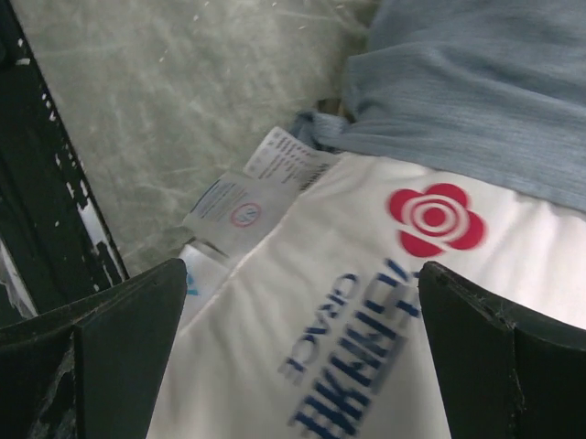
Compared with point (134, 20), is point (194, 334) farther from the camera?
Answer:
nope
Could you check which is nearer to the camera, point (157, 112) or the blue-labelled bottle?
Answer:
I can't spot any blue-labelled bottle.
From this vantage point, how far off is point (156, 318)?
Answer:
4.9 inches
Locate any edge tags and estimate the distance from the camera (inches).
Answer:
(256, 196), 9.8 inches
